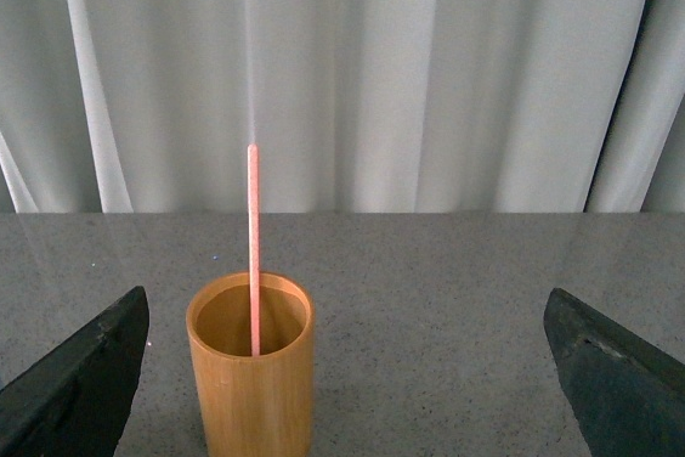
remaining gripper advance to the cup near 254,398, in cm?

11.5 cm

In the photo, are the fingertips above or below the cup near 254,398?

above

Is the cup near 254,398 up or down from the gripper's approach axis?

down

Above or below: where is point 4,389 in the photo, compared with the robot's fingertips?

below

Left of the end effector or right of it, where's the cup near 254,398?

left

